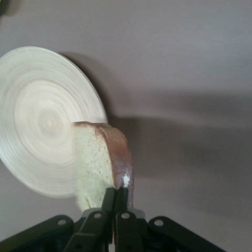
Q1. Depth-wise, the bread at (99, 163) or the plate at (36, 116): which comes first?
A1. bread

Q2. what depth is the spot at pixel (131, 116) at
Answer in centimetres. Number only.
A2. 37.0

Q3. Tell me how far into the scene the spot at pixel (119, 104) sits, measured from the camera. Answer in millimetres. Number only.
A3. 373

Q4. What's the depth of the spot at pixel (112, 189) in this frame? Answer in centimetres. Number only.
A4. 15.3

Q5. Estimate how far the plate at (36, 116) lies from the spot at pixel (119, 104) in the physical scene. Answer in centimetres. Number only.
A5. 18.9

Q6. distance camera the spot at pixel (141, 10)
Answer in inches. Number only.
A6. 12.5

